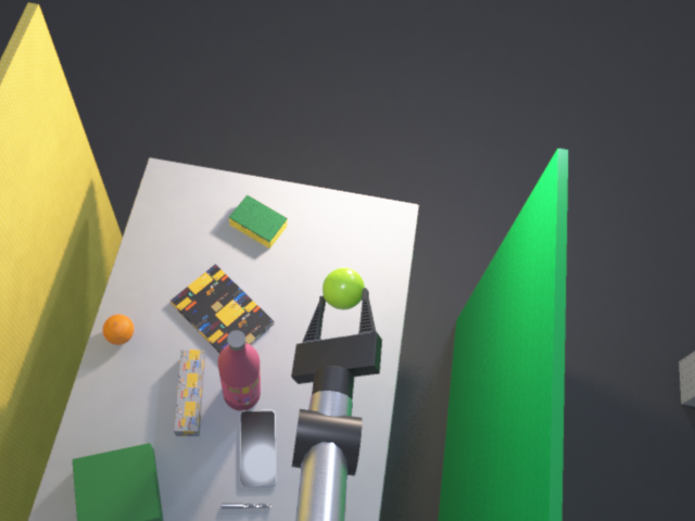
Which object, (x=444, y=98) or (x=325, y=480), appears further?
(x=444, y=98)

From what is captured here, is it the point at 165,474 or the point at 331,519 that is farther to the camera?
the point at 165,474

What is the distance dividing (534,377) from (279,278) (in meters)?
0.571

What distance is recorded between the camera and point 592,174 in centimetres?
259.3

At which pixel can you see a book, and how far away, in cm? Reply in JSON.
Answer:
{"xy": [220, 309], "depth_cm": 155.3}

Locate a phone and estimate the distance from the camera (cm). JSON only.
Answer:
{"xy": [257, 448], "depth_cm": 143.4}

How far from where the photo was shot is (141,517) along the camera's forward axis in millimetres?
1308

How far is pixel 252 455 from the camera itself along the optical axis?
142.7cm

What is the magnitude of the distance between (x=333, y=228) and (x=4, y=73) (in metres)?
0.749

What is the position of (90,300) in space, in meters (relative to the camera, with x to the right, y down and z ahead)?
(-0.685, 0.106, 1.948)

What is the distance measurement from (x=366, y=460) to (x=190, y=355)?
405 millimetres

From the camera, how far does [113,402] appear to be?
4.772 feet

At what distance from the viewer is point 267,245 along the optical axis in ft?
5.365

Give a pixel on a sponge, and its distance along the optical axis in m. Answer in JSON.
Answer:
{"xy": [258, 221], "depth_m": 1.631}

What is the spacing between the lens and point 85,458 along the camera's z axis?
4.408 feet

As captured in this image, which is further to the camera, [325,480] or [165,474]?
[165,474]

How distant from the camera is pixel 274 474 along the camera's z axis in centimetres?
141.5

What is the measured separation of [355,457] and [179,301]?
2.029ft

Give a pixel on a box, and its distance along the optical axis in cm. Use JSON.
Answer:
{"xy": [189, 393], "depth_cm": 143.8}

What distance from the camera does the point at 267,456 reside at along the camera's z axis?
1.429 metres

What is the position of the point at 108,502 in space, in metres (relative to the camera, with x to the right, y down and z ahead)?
(-0.430, 0.435, 1.314)
